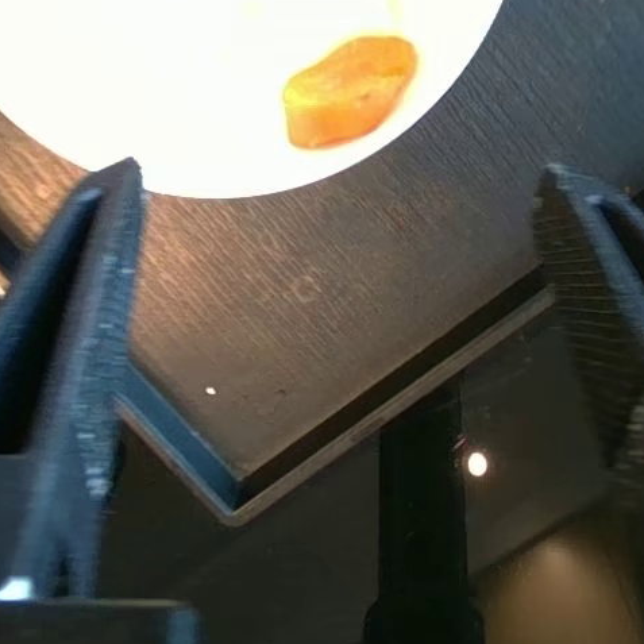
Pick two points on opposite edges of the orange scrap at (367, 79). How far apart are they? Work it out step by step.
True size ≈ 3.2 cm
Endpoints: (286, 133), (415, 49)
Size in the image = √((415 − 286)² + (133 − 49)²) = 154 px
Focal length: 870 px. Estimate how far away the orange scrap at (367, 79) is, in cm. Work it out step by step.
Depth = focal length × true size / size in the image = 870 × 3.2 / 154 = 18.1 cm
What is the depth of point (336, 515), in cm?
25.1
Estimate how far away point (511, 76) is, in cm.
20.8
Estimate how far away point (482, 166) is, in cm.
21.4
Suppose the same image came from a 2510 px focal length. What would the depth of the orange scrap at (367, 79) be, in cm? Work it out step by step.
Depth = focal length × true size / size in the image = 2510 × 3.2 / 154 = 52.2 cm
